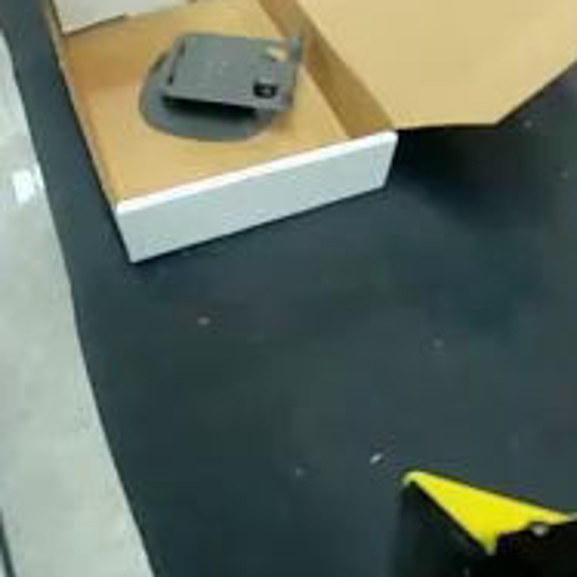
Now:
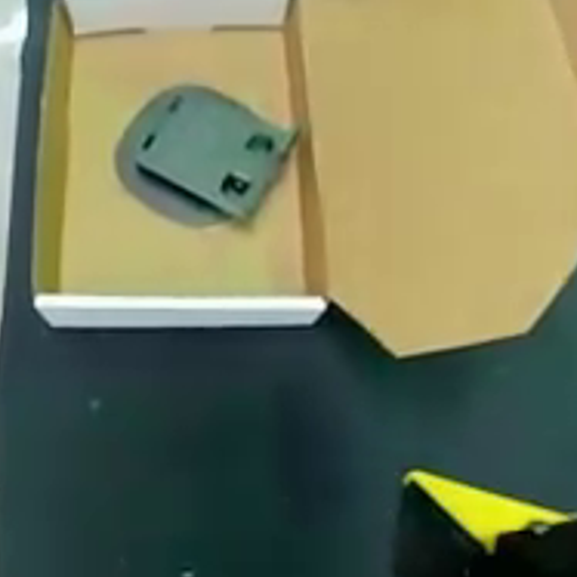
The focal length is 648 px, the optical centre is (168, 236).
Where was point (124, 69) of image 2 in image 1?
[120, 49]
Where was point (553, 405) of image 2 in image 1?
out of view
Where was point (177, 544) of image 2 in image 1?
[348, 433]
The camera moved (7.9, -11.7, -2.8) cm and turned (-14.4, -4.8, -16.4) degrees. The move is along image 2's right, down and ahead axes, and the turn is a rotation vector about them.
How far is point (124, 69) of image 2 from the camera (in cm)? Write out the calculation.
Match in image 1: (120, 49)
Lens distortion: too large to triangulate
Depth by eye ~ 40.0 cm
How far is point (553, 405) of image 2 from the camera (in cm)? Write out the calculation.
Match in image 1: out of view, so can't triangulate
Depth by eye ~ 31.2 cm
